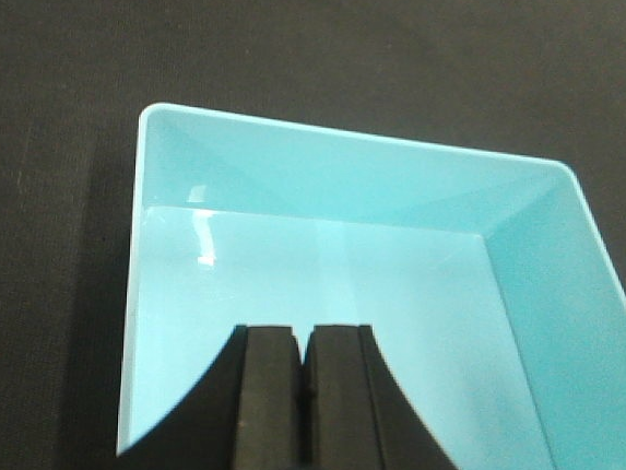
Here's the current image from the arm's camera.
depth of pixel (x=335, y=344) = 10.1 centimeters
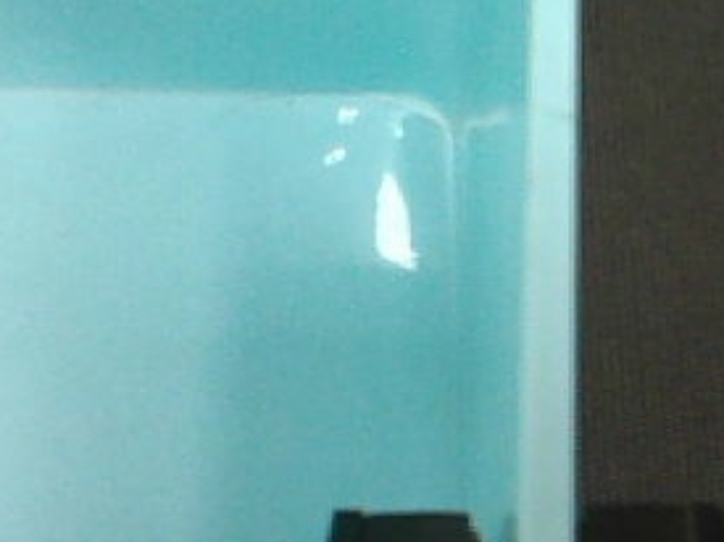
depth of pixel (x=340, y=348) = 21.9 centimeters
